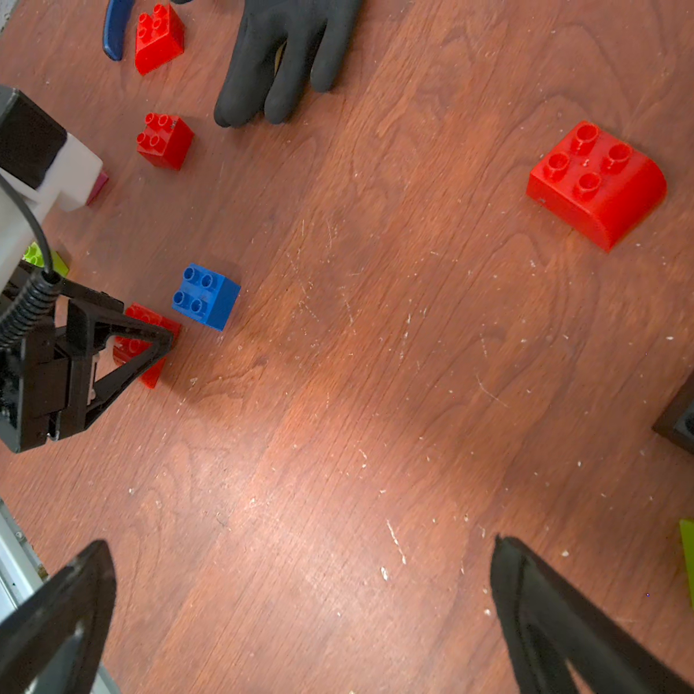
Which of the rounded red brick located at (596,180) or the blue brick located at (206,295) leaves more empty space between itself and the top of the image?
Answer: The blue brick.
After img = np.fliplr(img), which side of the rounded red brick located at (596,180) is the blue brick located at (206,295) on, left or right?
Answer: Right.
Suppose the picture is rotated 360 degrees. Which side of the gripper would the rounded red brick located at (596,180) then be on, left or right?
Answer: Right.
